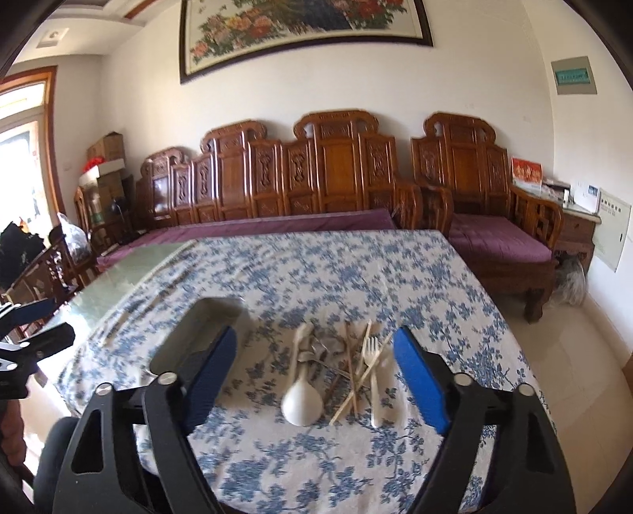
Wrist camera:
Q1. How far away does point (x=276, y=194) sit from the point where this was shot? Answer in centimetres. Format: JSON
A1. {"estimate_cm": 148.6}

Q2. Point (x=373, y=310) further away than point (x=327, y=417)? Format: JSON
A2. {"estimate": true}

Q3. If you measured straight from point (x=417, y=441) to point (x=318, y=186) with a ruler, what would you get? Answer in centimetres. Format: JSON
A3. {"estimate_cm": 139.9}

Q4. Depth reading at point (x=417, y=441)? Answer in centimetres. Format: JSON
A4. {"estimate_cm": 22.3}

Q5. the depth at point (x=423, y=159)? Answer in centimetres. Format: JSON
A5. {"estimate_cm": 126.9}

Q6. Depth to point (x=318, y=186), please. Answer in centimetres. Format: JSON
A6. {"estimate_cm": 142.7}

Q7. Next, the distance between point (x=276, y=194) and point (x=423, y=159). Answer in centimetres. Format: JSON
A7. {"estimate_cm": 94.5}

